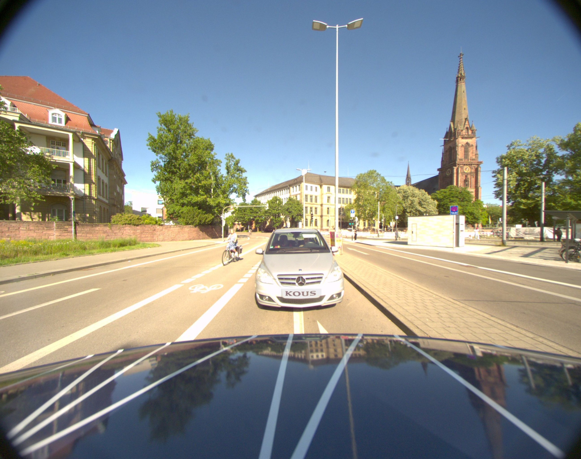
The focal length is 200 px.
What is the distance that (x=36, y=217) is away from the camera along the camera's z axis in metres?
26.9

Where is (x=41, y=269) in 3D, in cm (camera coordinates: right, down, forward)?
(-1110, 165, 906)

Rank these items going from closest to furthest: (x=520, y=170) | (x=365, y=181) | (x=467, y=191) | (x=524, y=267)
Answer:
(x=524, y=267), (x=520, y=170), (x=365, y=181), (x=467, y=191)

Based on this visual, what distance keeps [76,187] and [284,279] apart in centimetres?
3873

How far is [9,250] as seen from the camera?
1030 cm

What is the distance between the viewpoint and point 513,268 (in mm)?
8938

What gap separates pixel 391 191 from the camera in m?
60.4

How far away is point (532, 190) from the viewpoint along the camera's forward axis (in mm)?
41308

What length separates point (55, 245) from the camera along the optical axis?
12.8 metres

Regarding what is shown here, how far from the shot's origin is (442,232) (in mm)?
17697

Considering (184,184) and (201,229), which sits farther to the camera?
(201,229)

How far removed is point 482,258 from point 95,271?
19988 mm

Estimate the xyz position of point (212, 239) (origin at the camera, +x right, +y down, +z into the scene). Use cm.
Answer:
(-1345, 125, 3480)

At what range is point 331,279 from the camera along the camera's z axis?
12.6ft

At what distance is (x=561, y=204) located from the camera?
38190 mm

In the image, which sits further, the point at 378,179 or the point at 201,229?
the point at 378,179

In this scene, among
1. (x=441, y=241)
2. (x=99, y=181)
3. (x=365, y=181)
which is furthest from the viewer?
(x=365, y=181)

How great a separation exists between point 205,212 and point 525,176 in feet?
200

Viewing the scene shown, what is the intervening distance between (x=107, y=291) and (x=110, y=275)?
2.98 m

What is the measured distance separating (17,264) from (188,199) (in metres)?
23.0

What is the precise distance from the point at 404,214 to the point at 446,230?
191 feet

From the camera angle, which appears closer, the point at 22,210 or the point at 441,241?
the point at 441,241

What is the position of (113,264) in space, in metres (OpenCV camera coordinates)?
(-9.31, 1.72, 10.68)
